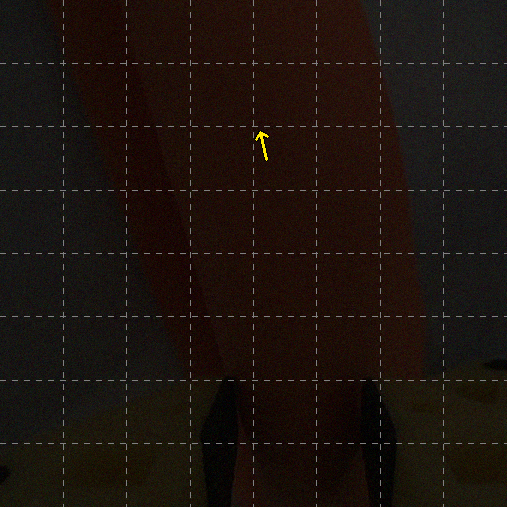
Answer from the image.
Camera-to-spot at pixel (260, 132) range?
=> 8.0 centimetres
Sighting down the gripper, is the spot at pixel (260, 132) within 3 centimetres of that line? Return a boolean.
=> False
